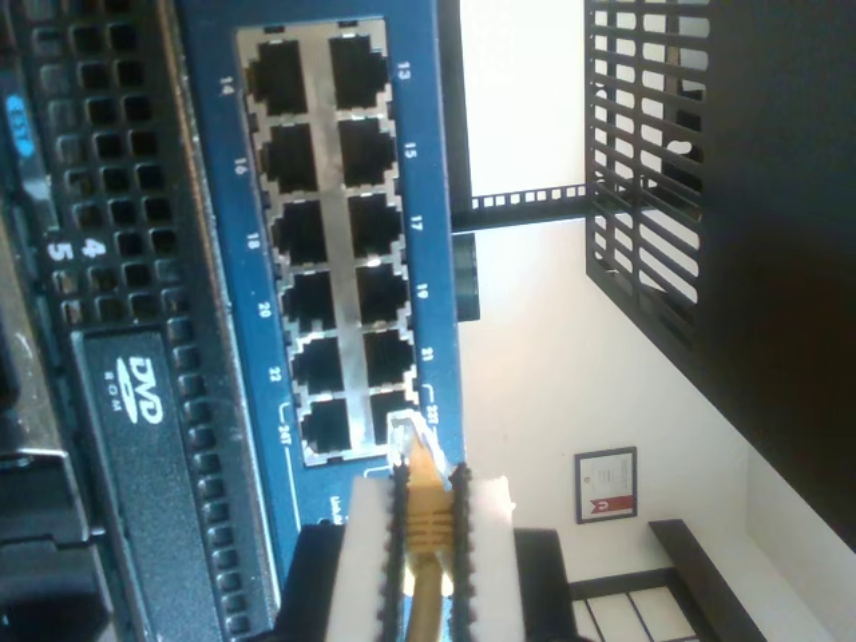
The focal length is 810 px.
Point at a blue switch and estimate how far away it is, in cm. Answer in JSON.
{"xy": [321, 241], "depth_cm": 15.5}
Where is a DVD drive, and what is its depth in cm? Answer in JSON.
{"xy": [141, 403], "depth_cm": 15.0}
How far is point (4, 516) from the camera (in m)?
0.15
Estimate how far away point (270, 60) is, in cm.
14.2
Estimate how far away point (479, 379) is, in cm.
308.6
